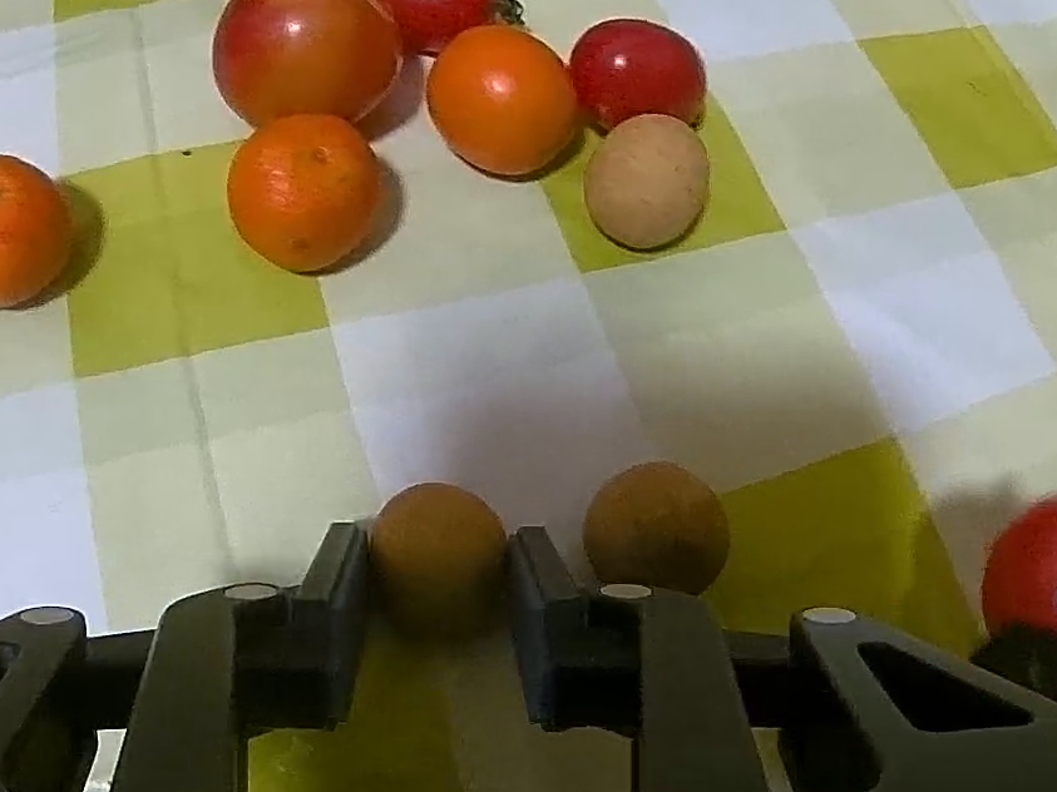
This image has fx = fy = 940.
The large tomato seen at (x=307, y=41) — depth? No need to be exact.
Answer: Close to 19 centimetres.
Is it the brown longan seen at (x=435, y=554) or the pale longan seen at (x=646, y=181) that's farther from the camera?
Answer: the pale longan
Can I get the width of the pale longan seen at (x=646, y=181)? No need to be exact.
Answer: My estimate is 3 centimetres.
